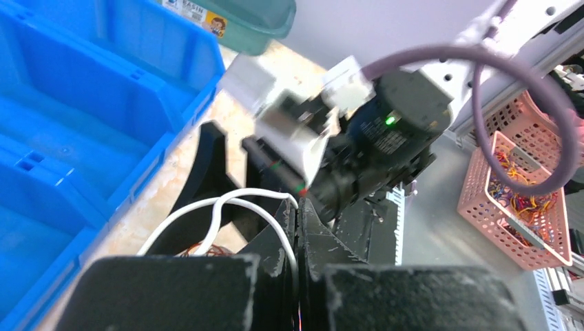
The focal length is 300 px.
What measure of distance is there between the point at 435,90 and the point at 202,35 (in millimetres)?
377

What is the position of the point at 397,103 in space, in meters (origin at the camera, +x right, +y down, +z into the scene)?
(0.063, -0.039, 0.187)

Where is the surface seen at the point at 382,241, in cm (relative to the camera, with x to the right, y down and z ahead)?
(14.8, 13.0, 51.4)

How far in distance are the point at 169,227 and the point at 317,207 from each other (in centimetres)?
11.1

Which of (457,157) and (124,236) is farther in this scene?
(457,157)

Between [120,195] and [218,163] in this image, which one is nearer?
[218,163]

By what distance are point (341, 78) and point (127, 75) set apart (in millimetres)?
313

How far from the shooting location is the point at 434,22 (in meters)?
0.69

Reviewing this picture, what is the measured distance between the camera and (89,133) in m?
0.41

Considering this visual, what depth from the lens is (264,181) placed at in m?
0.20

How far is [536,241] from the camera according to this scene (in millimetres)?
563

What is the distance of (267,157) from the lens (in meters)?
0.20

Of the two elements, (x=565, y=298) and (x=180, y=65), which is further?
(x=565, y=298)

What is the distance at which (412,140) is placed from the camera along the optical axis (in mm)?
195

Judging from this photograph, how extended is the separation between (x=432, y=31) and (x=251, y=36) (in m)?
0.43

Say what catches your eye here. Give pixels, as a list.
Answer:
- white cable (219, 205)

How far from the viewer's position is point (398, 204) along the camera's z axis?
0.58 meters

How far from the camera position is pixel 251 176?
228mm
